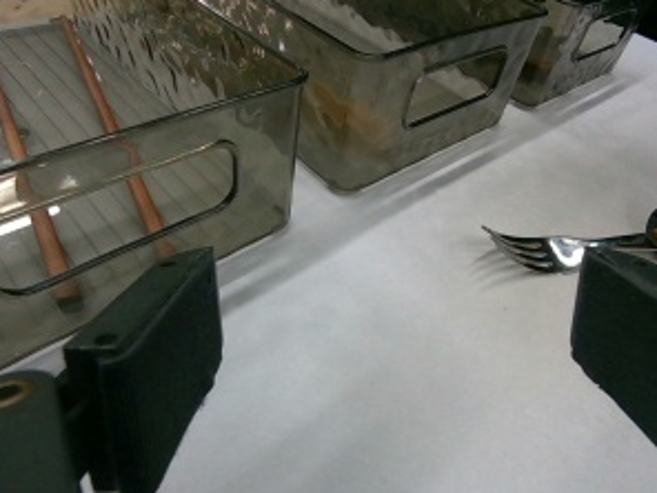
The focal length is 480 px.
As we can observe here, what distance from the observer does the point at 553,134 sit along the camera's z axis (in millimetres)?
327

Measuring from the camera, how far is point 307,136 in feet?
0.82

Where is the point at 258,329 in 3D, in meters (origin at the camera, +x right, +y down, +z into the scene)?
(-0.027, 0.032, 0.191)

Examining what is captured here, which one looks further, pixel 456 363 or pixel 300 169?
pixel 300 169

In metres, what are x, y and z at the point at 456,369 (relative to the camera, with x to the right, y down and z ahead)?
(0.050, 0.048, 0.187)

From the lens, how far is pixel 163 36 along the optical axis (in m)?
0.25

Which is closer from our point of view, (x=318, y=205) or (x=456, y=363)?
(x=456, y=363)

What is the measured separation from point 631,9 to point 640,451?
341mm

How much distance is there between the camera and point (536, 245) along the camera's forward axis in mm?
237

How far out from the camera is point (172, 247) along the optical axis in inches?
7.28

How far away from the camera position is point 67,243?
20.2cm

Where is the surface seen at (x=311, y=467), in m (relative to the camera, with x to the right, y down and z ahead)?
(-0.005, 0.071, 0.156)

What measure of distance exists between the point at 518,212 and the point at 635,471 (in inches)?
5.44

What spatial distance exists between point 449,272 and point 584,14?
0.22 m

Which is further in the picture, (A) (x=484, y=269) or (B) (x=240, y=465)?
(A) (x=484, y=269)

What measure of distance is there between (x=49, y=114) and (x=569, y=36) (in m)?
0.32

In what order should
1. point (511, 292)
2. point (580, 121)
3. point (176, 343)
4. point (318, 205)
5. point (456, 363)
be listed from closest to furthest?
point (176, 343), point (456, 363), point (511, 292), point (318, 205), point (580, 121)

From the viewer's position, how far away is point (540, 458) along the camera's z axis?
0.17 meters

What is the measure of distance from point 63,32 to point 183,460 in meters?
0.31

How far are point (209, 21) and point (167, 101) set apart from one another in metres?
0.08

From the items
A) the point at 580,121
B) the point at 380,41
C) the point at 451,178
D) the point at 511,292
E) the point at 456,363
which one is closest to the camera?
the point at 456,363

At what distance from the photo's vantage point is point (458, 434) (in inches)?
6.63

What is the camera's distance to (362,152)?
236mm
